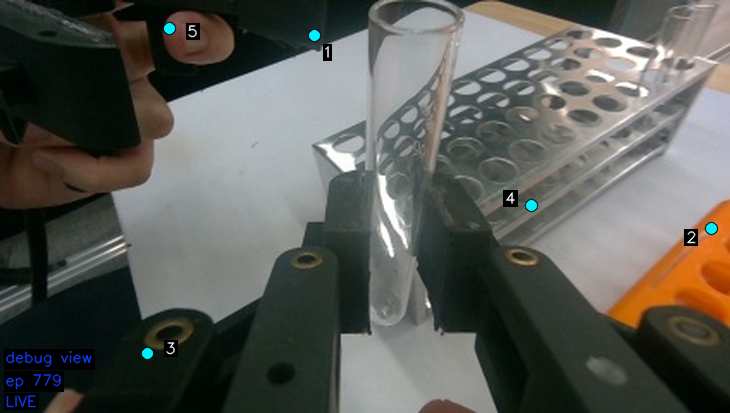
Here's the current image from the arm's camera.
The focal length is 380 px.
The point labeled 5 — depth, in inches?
5.6
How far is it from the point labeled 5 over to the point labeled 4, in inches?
7.7
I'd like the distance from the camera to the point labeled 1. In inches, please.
6.0
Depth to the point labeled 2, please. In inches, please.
7.2
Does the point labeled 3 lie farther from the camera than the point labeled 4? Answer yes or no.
no
